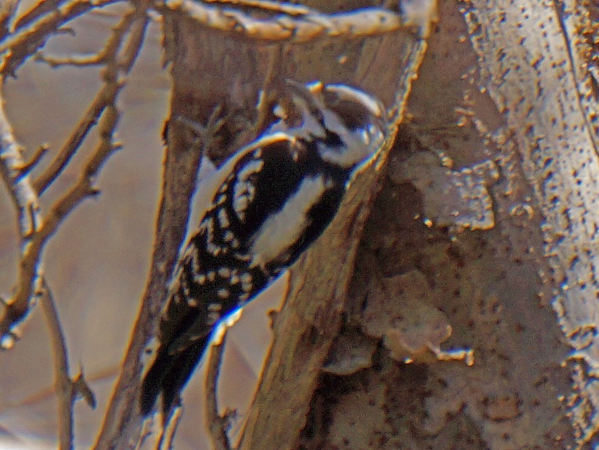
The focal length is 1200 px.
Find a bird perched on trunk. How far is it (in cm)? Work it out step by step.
Position in the image: (261, 221)
Edges: (141, 408), (354, 88)
Span in pixels = sqrt((354 - 141)^2 + (408 - 88)^2) = 384 px
Real span: about 15.4 cm
Distance = focal length * real span / span in pixels = 1200 * 15.4 / 384 = 48.1 cm
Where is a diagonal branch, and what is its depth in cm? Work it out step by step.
Position in the image: (84, 181)
Edges: (0, 344), (141, 12)
Span in pixels = sqrt((141 - 0)^2 + (344 - 12)^2) = 361 px
Real span: about 13.4 cm
Distance = focal length * real span / span in pixels = 1200 * 13.4 / 361 = 44.5 cm
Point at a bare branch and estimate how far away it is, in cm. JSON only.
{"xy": [60, 395], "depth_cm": 44.2}
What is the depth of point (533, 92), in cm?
40.0
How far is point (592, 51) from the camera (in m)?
0.416
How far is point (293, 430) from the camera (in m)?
0.434
